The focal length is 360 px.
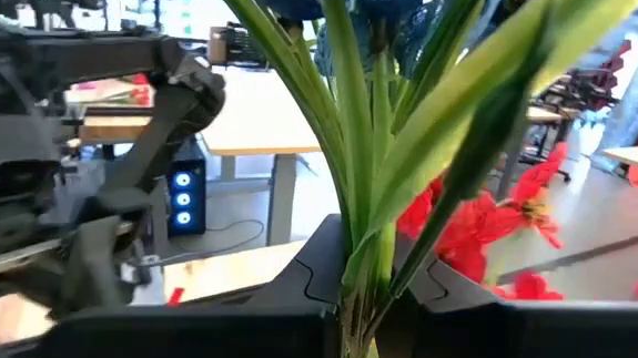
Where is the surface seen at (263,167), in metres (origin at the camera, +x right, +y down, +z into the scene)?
(-0.446, -0.091, 2.913)

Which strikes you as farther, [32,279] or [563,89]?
[563,89]

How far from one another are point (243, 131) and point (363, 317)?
1.31 meters

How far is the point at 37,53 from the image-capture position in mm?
271

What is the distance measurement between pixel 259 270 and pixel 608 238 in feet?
10.01

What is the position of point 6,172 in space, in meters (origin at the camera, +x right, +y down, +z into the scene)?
(-0.175, -0.004, 0.202)

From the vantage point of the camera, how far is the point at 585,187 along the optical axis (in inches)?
142.27

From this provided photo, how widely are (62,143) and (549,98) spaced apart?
3540 mm

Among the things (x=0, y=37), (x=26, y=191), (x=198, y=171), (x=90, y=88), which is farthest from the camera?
(x=198, y=171)

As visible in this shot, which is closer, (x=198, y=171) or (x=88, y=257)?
(x=88, y=257)

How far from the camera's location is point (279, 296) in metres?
0.06

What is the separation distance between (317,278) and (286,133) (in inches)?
52.39

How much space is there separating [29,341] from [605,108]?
4536 millimetres

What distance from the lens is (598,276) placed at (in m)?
2.17

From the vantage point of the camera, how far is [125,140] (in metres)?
1.22

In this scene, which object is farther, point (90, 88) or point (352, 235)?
point (90, 88)

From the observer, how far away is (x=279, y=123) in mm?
1501

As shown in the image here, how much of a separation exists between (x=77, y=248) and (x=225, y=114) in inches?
53.34

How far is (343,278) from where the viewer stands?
7.0 cm

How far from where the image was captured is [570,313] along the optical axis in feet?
0.11

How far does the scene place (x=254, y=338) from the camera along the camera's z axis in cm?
3.4

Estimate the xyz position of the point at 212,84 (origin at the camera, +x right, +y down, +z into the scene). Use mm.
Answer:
(-135, -120, 455)

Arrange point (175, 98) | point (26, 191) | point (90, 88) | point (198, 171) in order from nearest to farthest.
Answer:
point (26, 191)
point (175, 98)
point (90, 88)
point (198, 171)
